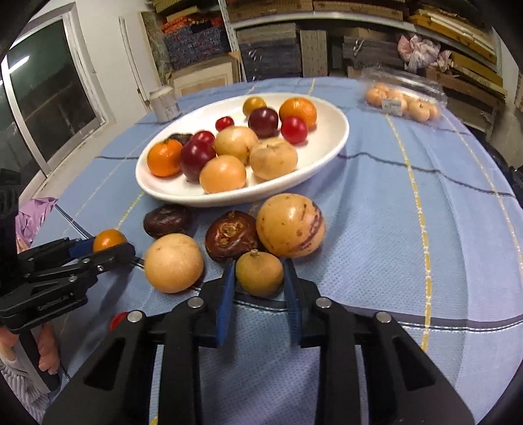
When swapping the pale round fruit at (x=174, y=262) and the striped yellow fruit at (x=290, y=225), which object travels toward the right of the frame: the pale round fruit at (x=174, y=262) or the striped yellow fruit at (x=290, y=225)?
the pale round fruit
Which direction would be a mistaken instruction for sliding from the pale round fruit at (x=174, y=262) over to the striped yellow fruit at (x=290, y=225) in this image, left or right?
left
